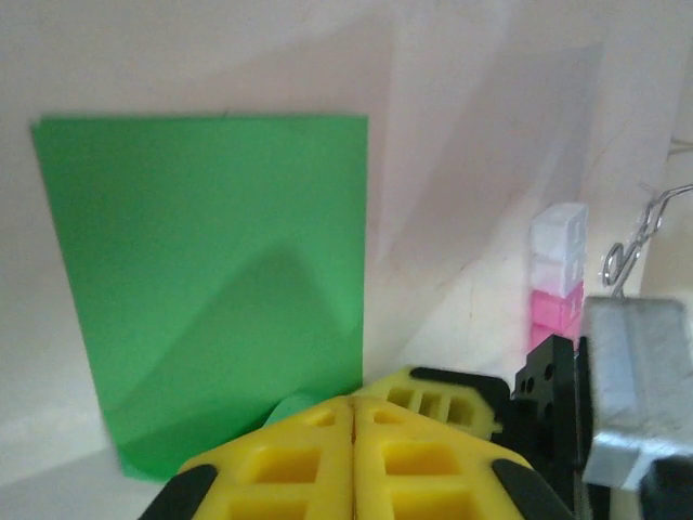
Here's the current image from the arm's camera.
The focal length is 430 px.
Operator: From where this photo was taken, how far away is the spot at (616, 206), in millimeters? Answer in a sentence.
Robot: The distance between the lens and the spot at (616, 206) is 420 mm.
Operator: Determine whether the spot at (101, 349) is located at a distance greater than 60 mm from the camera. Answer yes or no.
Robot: Yes.
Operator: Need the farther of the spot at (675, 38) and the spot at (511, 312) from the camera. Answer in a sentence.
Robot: Given the spot at (675, 38) and the spot at (511, 312), the farther one from the lens is the spot at (675, 38).
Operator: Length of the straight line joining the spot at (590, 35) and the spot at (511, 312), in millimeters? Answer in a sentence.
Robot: The spot at (590, 35) and the spot at (511, 312) are 202 mm apart.
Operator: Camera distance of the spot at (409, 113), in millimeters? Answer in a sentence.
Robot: The camera sees the spot at (409, 113) at a depth of 179 mm.
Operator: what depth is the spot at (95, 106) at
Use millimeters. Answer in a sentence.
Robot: From where the picture was taken, the spot at (95, 106) is about 101 mm away.
